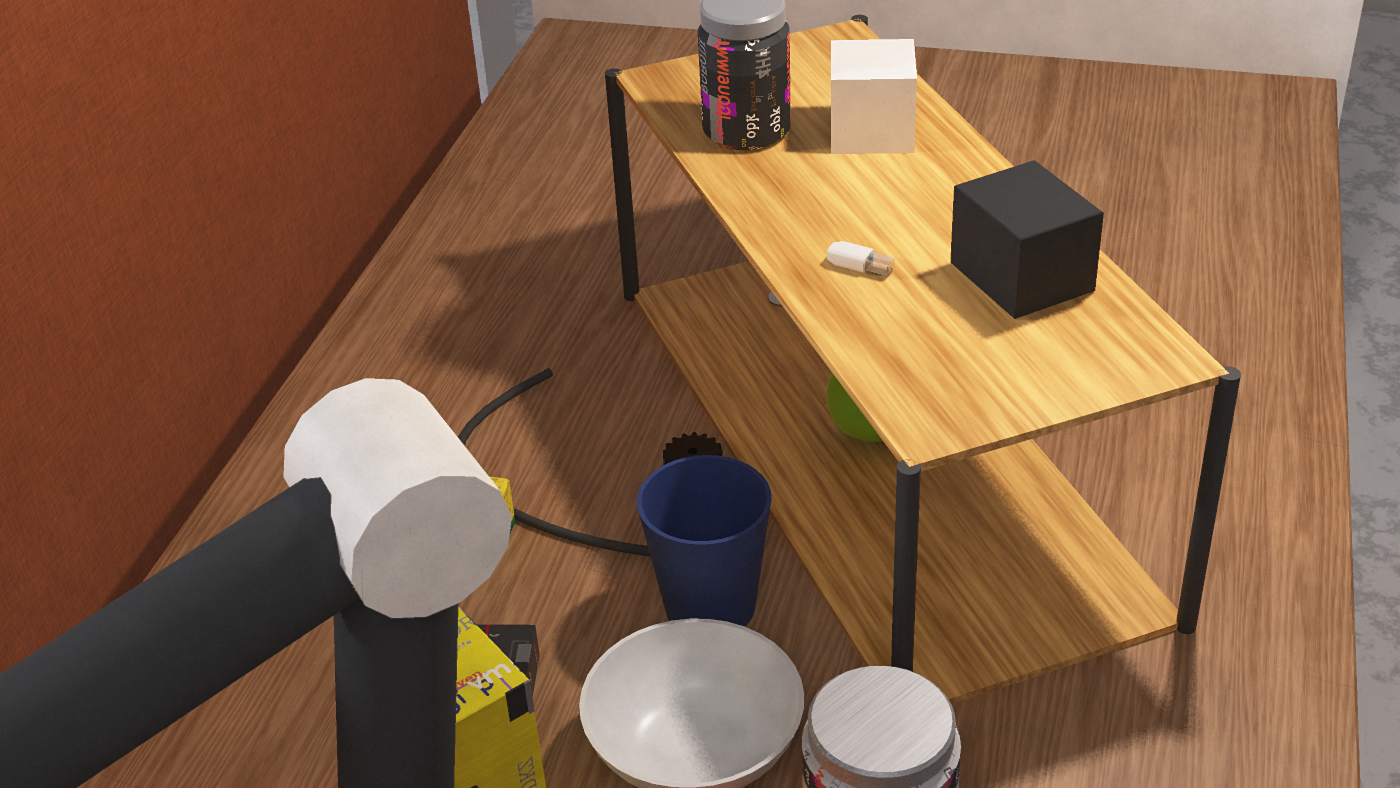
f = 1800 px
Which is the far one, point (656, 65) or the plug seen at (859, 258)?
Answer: point (656, 65)
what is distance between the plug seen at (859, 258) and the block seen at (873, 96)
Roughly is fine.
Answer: 15 cm
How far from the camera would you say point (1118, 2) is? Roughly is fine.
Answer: 172 cm
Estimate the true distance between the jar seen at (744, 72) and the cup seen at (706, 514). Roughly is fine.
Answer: 30 cm
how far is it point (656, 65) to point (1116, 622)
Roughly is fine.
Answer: 54 cm
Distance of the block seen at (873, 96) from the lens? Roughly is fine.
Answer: 121 cm
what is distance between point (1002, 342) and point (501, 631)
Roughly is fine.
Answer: 36 cm
